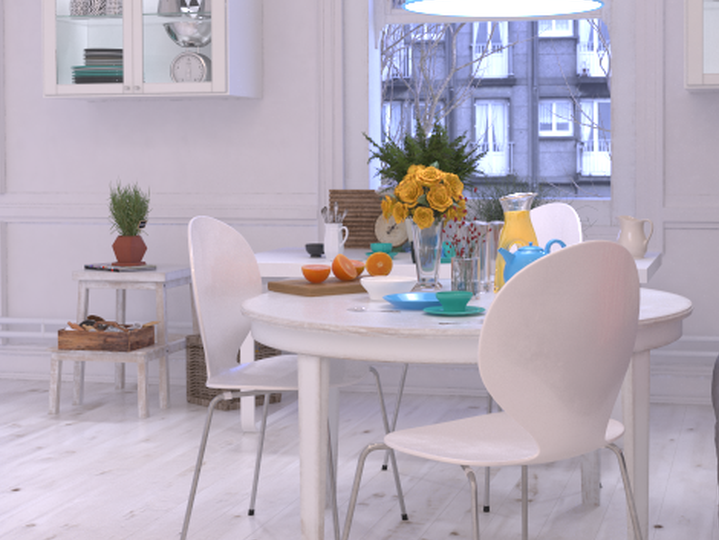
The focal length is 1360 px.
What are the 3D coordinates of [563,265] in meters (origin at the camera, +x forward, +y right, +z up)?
(2.45, 0.37, 0.01)

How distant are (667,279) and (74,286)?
103 inches

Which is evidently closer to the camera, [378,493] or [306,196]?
[378,493]

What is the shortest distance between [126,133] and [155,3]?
73 cm

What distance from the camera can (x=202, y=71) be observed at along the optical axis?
5.46 m

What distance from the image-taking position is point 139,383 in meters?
5.24

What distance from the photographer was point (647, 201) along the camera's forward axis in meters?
5.39

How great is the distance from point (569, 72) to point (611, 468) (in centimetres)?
487

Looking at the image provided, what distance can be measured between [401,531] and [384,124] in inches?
225

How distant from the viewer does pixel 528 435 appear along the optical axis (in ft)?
9.09

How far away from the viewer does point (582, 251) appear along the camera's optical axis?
247cm

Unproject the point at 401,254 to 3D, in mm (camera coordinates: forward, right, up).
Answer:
(5095, 159, 59)

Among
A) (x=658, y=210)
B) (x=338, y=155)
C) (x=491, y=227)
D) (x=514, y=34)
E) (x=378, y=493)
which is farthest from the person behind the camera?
(x=514, y=34)

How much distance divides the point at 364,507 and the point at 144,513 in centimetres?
62

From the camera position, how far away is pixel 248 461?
4.50 m

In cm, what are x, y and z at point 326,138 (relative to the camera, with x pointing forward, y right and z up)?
(574, -14, 56)

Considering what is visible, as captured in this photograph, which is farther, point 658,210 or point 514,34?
point 514,34

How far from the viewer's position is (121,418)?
17.2ft

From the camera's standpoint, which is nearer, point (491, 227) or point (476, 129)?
point (491, 227)

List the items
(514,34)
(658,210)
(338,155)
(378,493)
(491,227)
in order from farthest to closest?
(514,34) > (338,155) > (658,210) > (378,493) > (491,227)

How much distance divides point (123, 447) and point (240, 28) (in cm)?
182

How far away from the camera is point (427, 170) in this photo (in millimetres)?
3645

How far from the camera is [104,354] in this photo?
17.3ft
